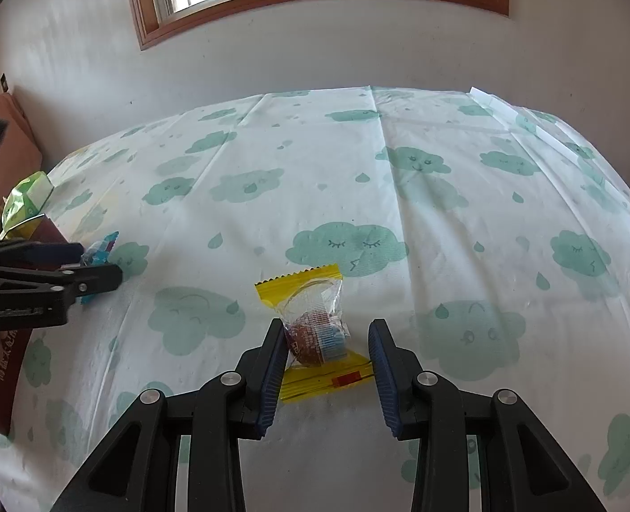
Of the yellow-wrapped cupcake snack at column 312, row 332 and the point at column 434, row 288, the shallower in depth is the yellow-wrapped cupcake snack at column 312, row 332.
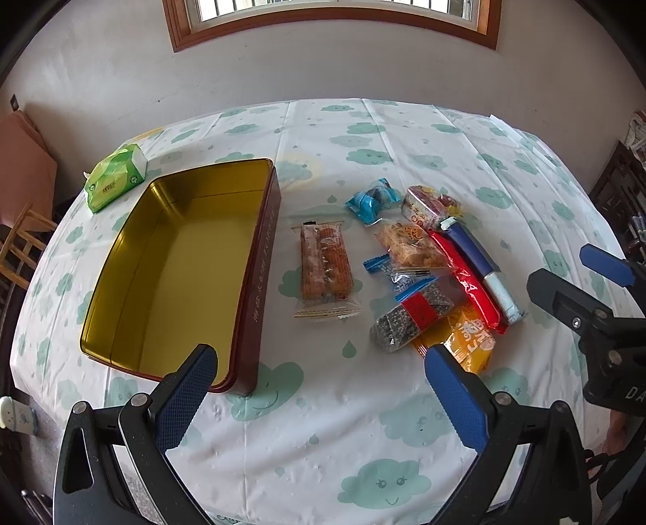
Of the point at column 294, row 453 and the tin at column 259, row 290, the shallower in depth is the point at column 294, row 453.
